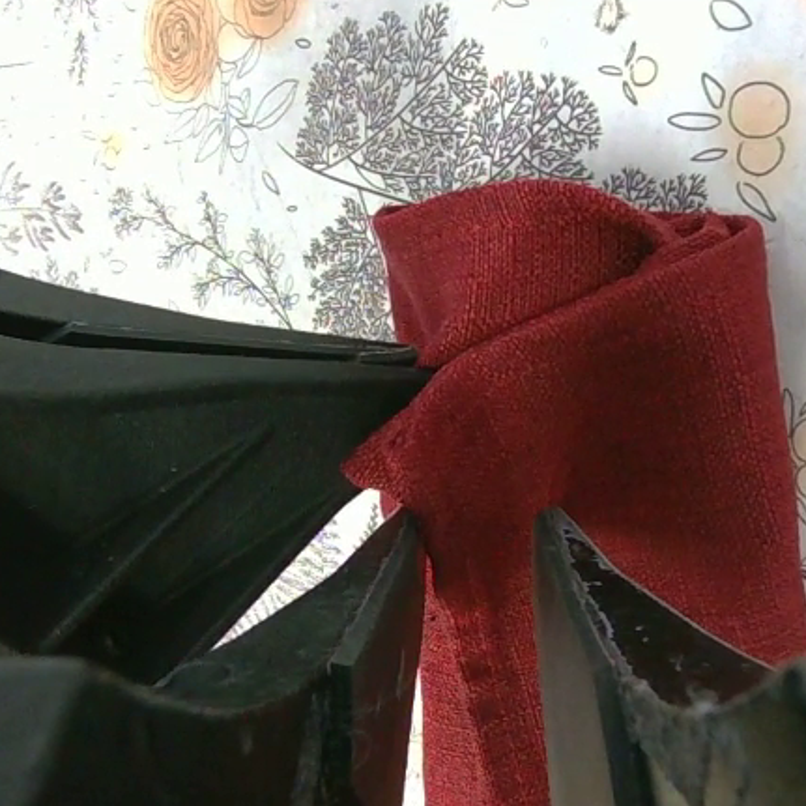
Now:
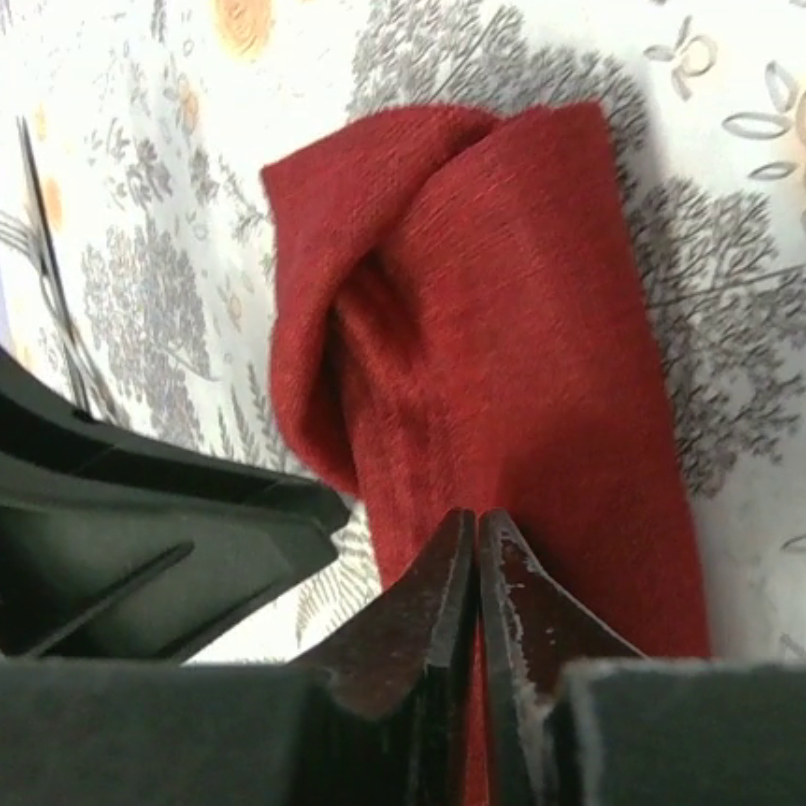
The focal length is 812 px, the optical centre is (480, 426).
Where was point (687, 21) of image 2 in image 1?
[633, 45]
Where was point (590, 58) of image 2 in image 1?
[547, 78]
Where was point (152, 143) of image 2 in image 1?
[60, 184]
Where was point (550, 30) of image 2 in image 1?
[510, 57]
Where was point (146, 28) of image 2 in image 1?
[62, 74]
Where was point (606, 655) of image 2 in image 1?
on the gripper
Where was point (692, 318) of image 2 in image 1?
hidden
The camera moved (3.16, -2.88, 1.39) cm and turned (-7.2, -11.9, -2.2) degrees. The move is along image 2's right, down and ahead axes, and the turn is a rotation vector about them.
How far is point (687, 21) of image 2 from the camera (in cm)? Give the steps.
Match in image 1: (633, 45)
Lens distortion: small
Corrected for the turn = (633, 45) rotated by (7.2, 11.9, 2.2) degrees = (856, -110)
Disparity in x = 856 - 687 = 169 px
Pixels from centre = 856 - 480 = 376 px
Depth = (focal length * move right - pixels from centre * move ahead) / disparity = (812 * 3.16 - 376 * 1.39) / 169 = (2565.92 - 522.64) / 169 = 2043.28 / 169 = 12.1 cm
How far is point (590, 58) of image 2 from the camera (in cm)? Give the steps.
Match in image 1: (547, 78)
Lens distortion: small
Corrected for the turn = (547, 78) rotated by (7.2, 11.9, 2.2) degrees = (750, -63)
Disparity in x = 750 - 590 = 160 px
Pixels from centre = 750 - 480 = 270 px
Depth = (focal length * move right - pixels from centre * move ahead) / disparity = (812 * 3.16 - 270 * 1.39) / 160 = (2565.92 - 375.3) / 160 = 2190.62 / 160 = 13.7 cm
